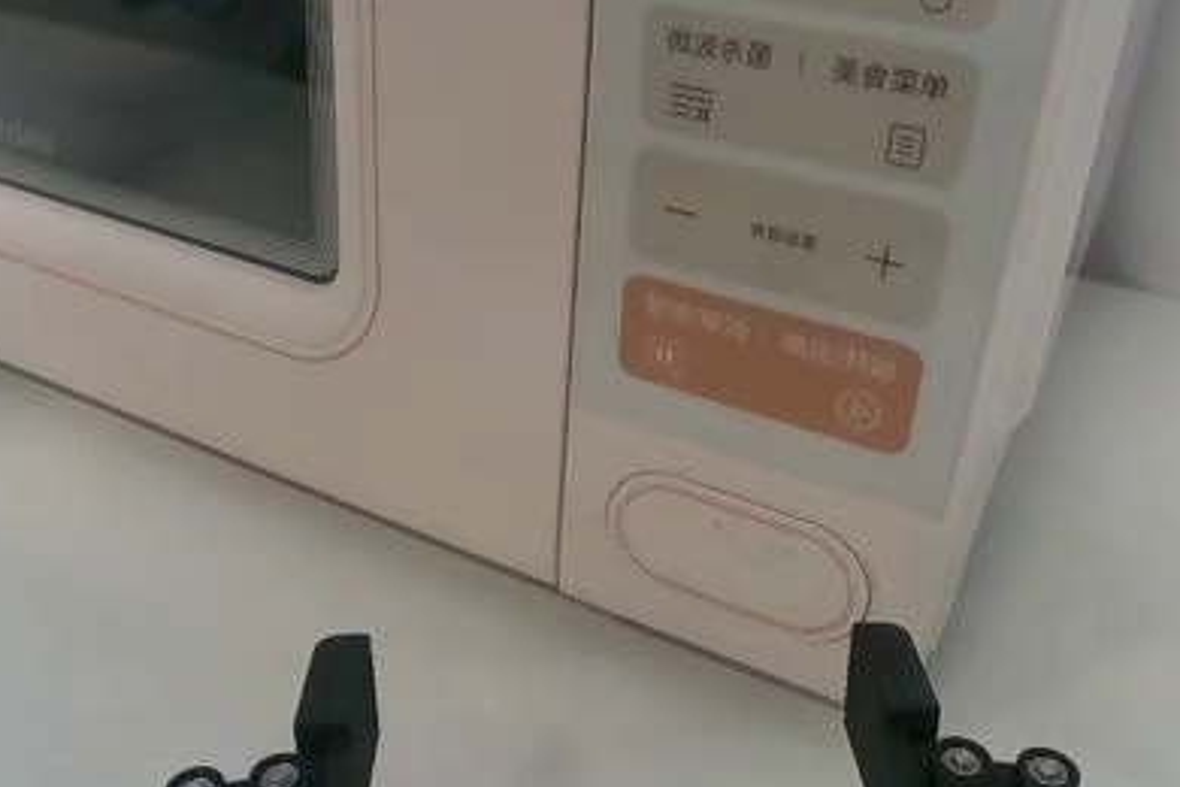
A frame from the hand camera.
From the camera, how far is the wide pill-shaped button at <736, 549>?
about 24.8 cm
